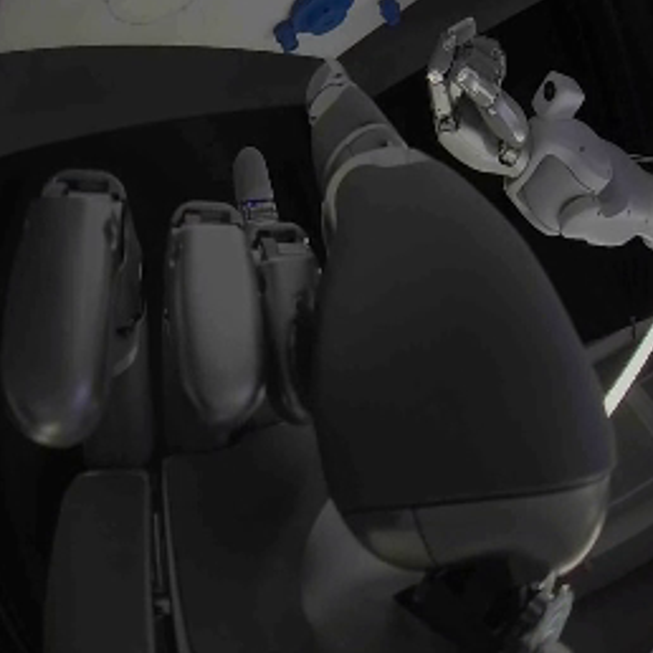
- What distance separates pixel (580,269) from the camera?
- 1096 mm.
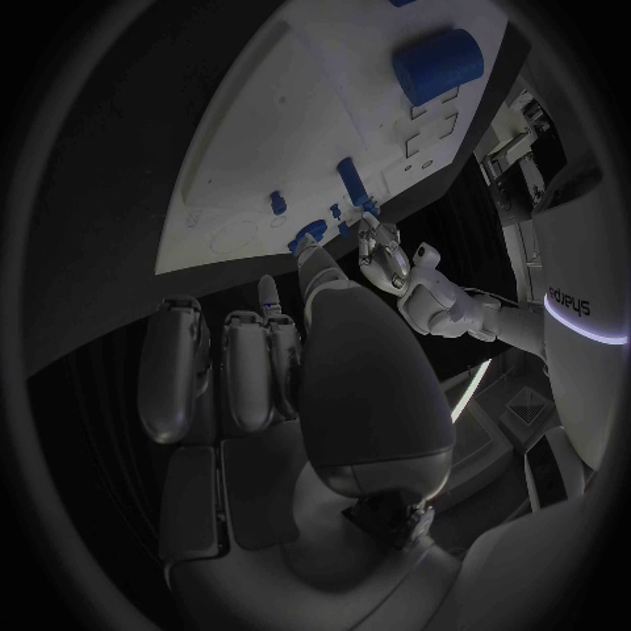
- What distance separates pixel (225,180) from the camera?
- 100 mm.
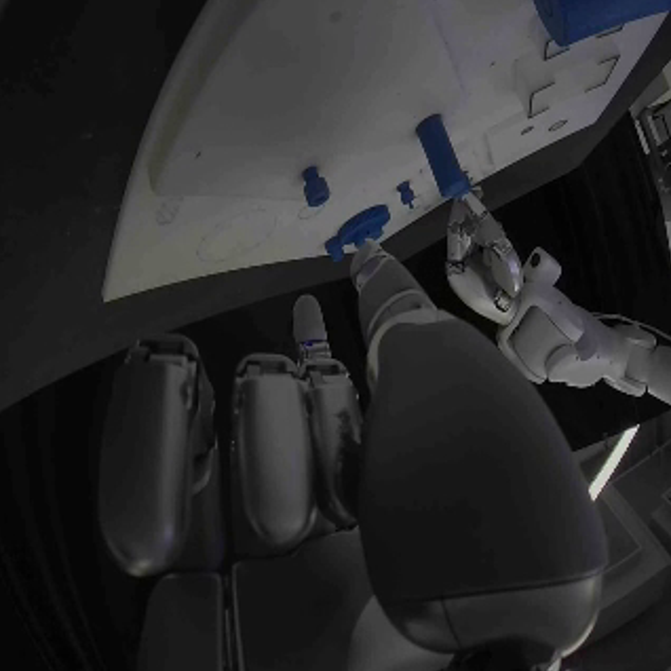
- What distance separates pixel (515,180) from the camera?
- 423 mm.
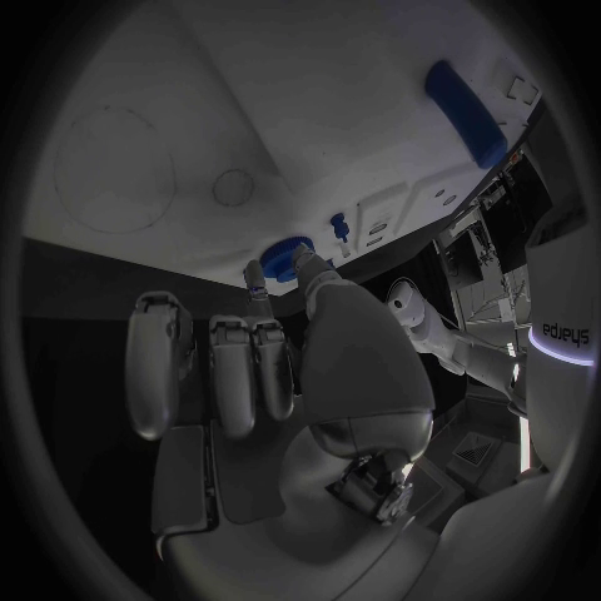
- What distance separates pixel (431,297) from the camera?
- 1083 mm.
